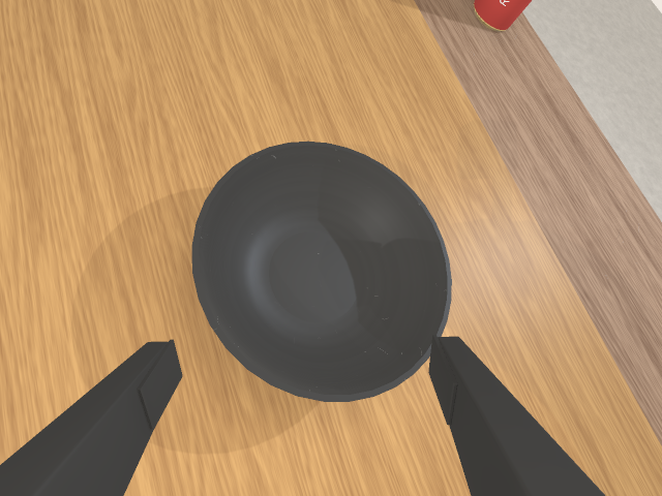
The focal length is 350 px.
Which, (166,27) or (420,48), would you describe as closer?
(166,27)

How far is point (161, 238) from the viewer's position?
201mm

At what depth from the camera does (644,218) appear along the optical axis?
37.9 cm

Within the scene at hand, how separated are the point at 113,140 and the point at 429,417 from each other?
26.0cm

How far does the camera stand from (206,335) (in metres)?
0.190

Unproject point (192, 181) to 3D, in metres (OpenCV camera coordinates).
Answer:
(-0.087, -0.042, 0.220)

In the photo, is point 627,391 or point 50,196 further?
point 627,391

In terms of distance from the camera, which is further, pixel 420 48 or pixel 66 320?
pixel 420 48

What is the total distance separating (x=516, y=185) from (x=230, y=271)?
10.87 inches

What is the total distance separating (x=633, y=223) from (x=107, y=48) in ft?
1.650

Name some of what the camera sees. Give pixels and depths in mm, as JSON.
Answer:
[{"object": "bowl", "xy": [321, 271], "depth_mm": 222}]

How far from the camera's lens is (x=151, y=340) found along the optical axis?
180 millimetres

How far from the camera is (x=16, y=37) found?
0.215 metres

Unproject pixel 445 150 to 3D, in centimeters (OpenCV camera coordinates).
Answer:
(10.2, -8.7, 31.0)

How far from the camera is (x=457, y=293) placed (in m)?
0.257

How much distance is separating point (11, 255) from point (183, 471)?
0.136 meters

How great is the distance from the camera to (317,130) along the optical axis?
10.59 inches

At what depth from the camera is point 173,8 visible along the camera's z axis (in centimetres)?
26.5
